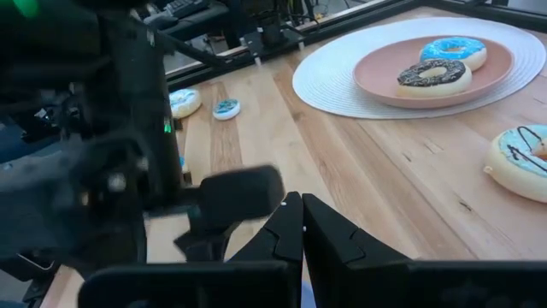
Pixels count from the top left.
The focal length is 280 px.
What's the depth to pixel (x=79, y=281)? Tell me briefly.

Its depth is about 11.4 in.

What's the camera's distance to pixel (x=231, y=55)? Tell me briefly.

26.4 in or so.

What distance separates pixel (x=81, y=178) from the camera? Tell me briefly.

It's about 4.7 in away.

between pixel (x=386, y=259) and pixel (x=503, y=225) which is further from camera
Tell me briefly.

Pixel (x=503, y=225) is farther.

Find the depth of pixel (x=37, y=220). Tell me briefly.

About 4.7 in.

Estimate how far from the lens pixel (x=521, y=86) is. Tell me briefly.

That's 13.1 in.

